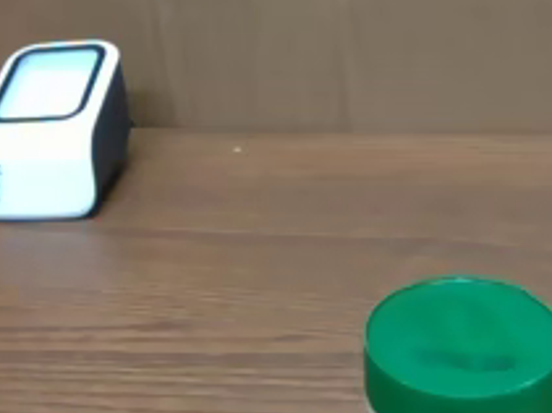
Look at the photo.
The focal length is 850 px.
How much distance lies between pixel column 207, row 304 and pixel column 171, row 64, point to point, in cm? ~27.9 centimetres
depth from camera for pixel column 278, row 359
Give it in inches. Around 16.3 inches.
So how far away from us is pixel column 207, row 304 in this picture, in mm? It's roughly 464 millimetres from the lens.
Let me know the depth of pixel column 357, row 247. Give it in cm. Depth: 50.1 centimetres.
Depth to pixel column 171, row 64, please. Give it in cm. Around 68.1 centimetres.
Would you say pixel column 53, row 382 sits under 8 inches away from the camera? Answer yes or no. No
